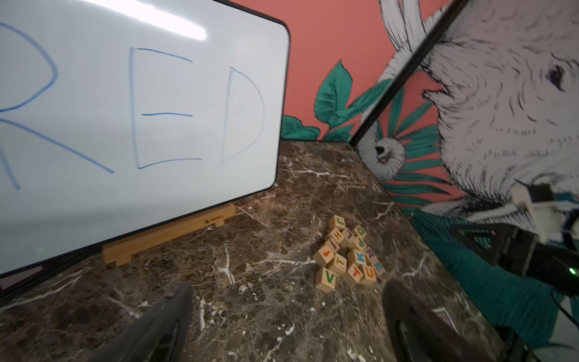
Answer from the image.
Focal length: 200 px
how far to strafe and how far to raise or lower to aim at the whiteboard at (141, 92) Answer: Left: 6.7in, up: 2.4in
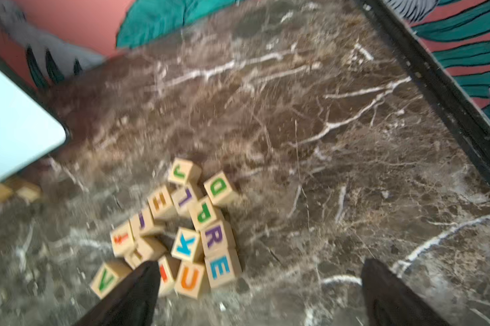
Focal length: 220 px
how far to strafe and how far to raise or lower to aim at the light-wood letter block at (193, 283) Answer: Left: 2.9in, down: 6.0in
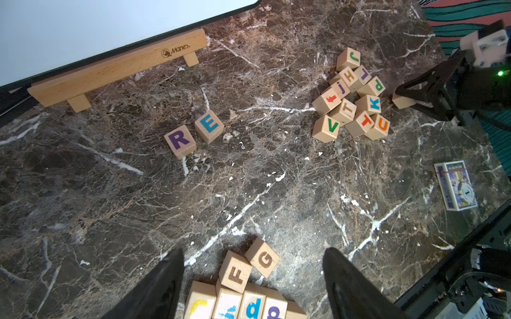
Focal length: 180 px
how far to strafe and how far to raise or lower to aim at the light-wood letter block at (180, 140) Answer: Left: 3.6in, up: 0.0in
